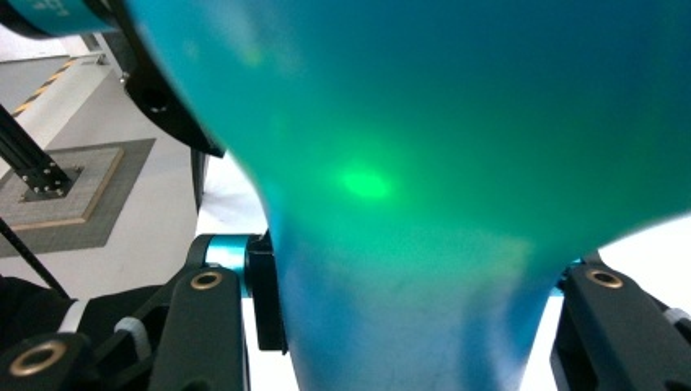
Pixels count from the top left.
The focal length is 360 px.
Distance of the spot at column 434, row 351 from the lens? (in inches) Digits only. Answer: 2.7
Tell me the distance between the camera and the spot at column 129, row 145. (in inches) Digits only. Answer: 76.5
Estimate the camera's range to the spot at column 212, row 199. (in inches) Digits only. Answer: 14.5
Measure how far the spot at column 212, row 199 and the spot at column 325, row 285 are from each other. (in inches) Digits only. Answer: 13.1
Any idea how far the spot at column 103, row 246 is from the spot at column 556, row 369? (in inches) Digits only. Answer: 67.6
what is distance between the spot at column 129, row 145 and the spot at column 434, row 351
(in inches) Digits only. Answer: 88.5
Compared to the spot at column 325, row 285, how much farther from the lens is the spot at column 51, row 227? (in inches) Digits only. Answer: 58.2
